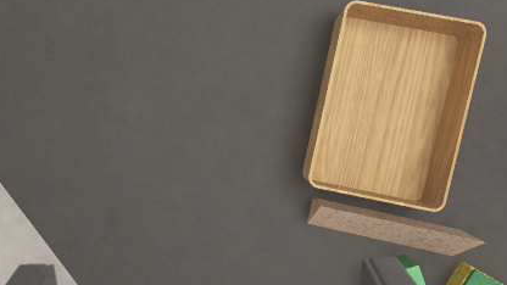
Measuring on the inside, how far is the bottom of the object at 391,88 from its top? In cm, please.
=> 4.9 centimetres
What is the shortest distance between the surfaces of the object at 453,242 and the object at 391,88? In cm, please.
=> 1.5 centimetres
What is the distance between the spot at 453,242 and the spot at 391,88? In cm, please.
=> 15.7 centimetres
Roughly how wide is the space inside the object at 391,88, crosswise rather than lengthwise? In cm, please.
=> 11.7 centimetres
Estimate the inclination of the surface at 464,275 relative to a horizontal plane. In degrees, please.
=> 88°
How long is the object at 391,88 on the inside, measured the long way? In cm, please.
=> 16.4 centimetres
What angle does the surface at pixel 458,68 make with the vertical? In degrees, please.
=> 1°
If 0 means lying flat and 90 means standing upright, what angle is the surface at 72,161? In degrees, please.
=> 0°
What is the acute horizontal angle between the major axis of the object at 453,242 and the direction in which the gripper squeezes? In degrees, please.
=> 13°
